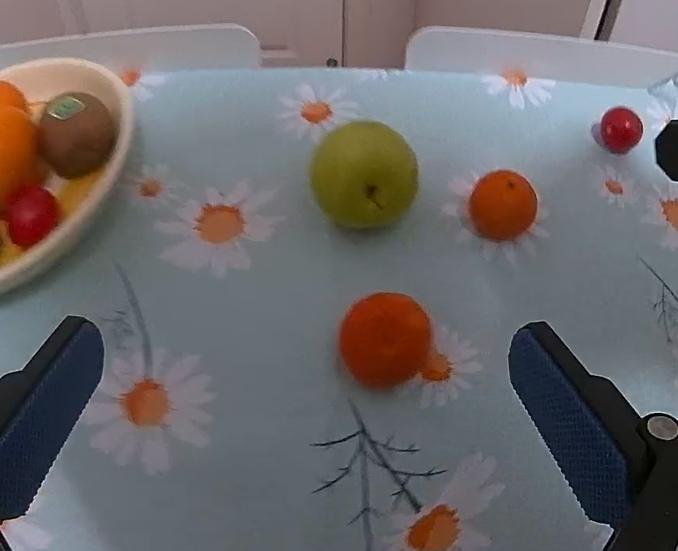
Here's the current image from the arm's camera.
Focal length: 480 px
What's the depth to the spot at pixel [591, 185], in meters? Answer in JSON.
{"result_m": 0.272}
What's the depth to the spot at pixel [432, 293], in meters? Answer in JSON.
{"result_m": 0.233}
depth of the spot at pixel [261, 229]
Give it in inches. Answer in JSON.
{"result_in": 9.9}
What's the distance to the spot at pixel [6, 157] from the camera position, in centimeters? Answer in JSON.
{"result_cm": 20.8}
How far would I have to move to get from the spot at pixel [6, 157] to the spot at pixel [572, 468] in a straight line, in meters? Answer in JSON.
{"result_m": 0.273}
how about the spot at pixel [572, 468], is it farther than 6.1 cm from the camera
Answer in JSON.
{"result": true}
